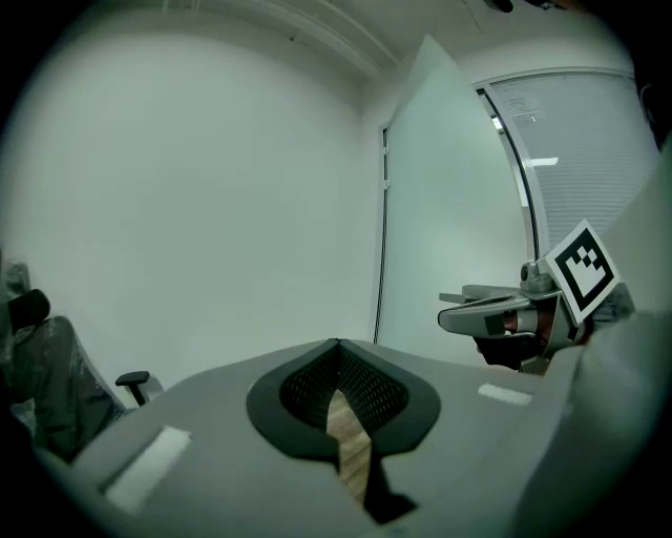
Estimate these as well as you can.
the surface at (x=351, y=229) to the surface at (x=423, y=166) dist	0.658 meters.
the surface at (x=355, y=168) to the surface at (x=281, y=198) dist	0.721 meters.
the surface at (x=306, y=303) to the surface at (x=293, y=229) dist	0.433 meters.
